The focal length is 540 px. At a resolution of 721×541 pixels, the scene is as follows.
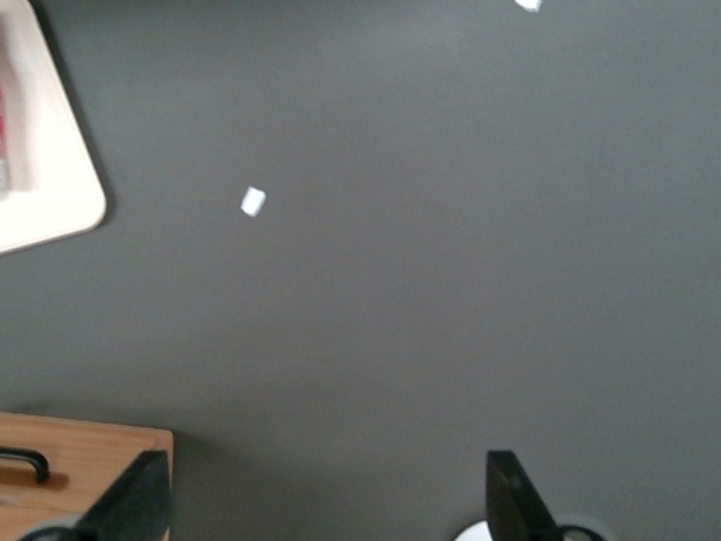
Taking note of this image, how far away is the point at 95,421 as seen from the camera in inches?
26.31

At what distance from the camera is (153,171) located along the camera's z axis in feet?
2.006

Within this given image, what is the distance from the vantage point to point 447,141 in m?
0.619

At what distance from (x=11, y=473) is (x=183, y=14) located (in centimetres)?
51.4

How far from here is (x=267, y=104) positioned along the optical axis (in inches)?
23.73

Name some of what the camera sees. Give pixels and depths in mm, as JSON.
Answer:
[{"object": "tray", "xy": [49, 178], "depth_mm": 604}]

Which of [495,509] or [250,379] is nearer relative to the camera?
[495,509]

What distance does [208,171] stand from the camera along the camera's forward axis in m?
0.615

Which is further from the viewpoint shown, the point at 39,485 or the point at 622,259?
the point at 622,259

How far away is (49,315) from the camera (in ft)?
2.096

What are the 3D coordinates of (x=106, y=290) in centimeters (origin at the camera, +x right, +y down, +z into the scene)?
(-30.2, 2.3, 63.6)

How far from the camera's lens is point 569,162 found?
2.073 feet

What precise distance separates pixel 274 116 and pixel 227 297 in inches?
8.58

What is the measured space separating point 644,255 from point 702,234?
0.074 m

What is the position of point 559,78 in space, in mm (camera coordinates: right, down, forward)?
(225, -217, 611)

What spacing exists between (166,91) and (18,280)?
28.5 cm

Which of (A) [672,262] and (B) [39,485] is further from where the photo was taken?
(A) [672,262]

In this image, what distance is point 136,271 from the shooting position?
0.633 metres
